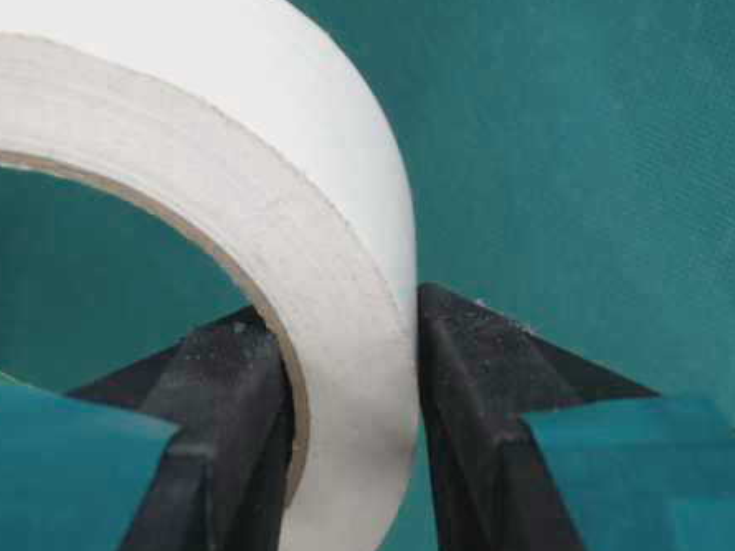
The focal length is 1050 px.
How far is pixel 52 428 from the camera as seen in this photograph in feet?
0.290

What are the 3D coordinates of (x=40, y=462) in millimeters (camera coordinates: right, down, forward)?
(-26, 15, 84)

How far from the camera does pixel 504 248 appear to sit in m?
0.235

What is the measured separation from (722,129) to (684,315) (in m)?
0.041

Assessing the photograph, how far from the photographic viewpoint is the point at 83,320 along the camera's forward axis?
249 mm

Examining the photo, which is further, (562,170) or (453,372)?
(562,170)

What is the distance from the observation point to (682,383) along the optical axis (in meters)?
0.234

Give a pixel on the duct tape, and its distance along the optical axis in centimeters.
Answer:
(146,66), 10.8 centimeters

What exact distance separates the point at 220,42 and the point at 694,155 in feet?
0.458

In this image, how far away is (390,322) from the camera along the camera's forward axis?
12.6 cm

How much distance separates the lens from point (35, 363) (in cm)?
25.1

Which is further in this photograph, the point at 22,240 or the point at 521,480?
the point at 22,240

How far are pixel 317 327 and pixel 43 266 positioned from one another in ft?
0.462

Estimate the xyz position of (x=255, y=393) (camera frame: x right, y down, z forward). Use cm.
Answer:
(-1.2, 1.3, 11.2)

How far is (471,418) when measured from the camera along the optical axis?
4.12 inches

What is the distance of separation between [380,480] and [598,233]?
4.31 inches

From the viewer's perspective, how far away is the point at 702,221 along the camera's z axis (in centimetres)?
23.0

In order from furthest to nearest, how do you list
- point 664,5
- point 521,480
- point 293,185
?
point 664,5 > point 293,185 > point 521,480
